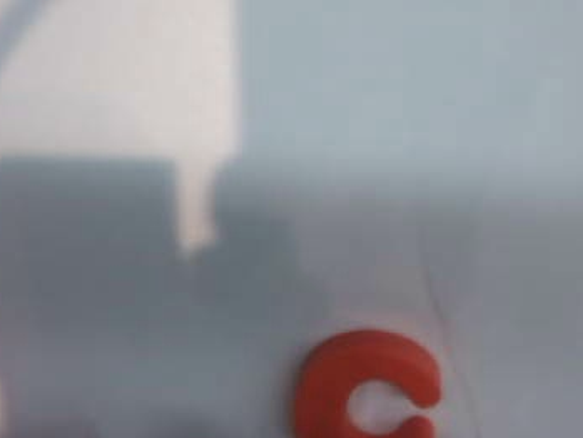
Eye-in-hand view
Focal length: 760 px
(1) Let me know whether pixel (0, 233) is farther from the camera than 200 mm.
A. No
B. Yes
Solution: A
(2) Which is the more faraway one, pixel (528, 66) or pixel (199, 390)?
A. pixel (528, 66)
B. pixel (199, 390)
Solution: B
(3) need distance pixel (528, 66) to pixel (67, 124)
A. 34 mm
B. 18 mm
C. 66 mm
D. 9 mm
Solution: C
